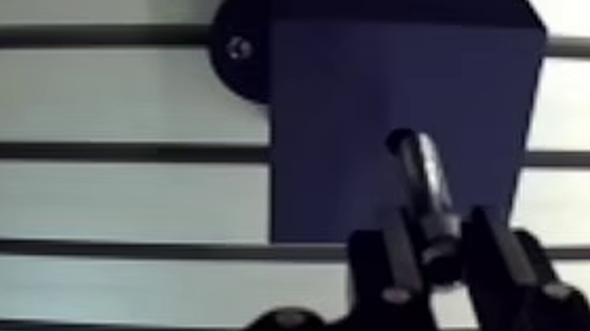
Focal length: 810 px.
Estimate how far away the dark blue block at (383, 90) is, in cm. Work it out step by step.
Real span ≈ 7.2 cm
Edge pixels: (272, 90), (534, 90)
Span in the image = 534 - 272 = 262 px
Depth = focal length · real span / span in the image = 810 · 7.2 / 262 = 22.3 cm
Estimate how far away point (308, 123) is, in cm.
22.2
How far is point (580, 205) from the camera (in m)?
0.330
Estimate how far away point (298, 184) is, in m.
0.234
